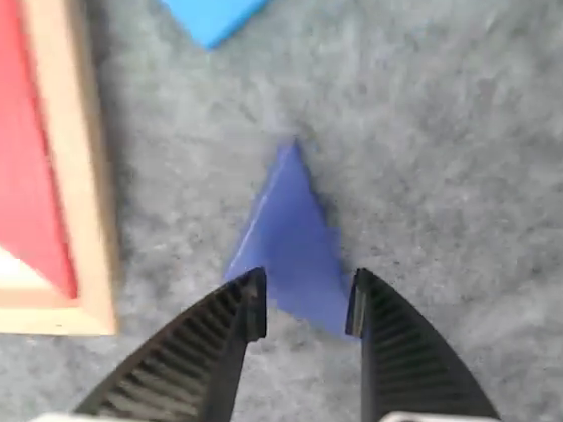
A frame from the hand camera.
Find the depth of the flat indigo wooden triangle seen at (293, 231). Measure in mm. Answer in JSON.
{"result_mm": 126}
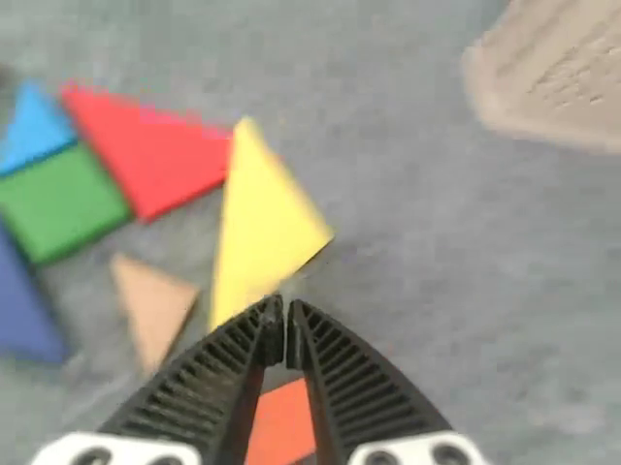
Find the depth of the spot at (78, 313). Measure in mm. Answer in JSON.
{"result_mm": 159}
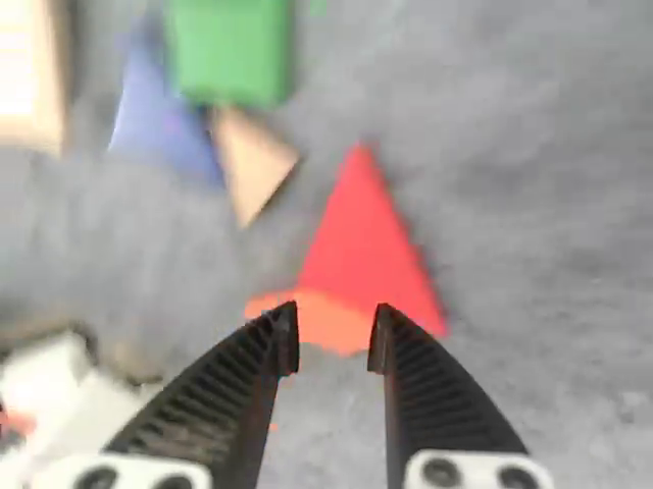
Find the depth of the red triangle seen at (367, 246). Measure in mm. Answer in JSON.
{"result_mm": 188}
